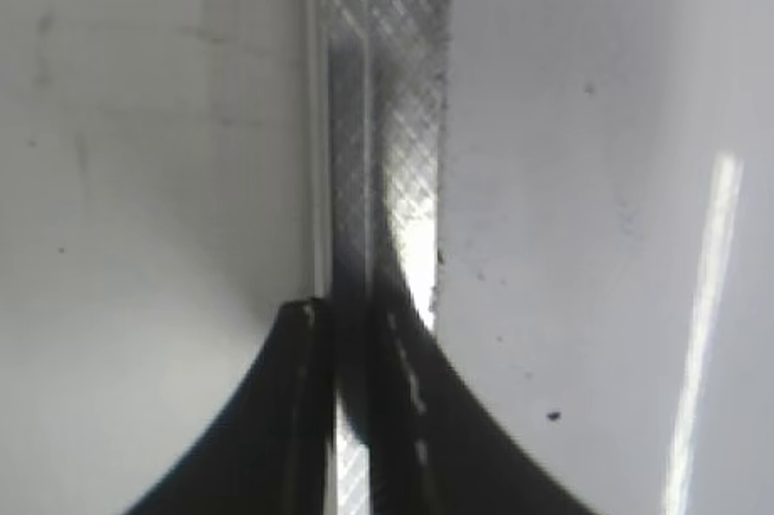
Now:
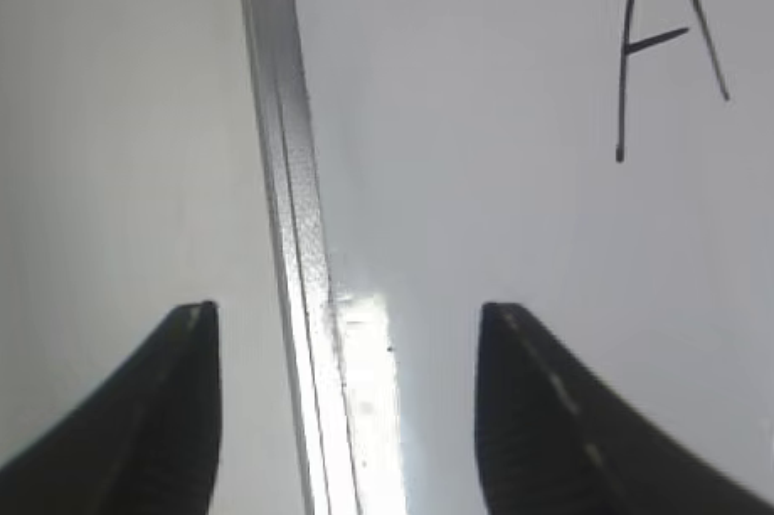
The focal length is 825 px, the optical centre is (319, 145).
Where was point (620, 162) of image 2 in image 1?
out of view
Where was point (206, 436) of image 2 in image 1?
on the gripper
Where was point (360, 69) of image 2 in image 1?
out of view
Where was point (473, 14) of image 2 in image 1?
out of view
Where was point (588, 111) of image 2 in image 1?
out of view
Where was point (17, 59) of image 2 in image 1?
out of view
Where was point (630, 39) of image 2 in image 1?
out of view
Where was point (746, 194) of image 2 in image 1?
out of view
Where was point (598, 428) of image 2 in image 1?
on the gripper
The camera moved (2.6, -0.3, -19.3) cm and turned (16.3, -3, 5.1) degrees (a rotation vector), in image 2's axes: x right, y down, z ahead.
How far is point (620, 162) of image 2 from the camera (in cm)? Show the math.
In image 1: out of view, so can't triangulate
Depth ≈ 31.9 cm
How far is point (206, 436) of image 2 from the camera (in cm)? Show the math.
In image 1: it moves with the camera, so can't triangulate
Depth ≈ 10.8 cm
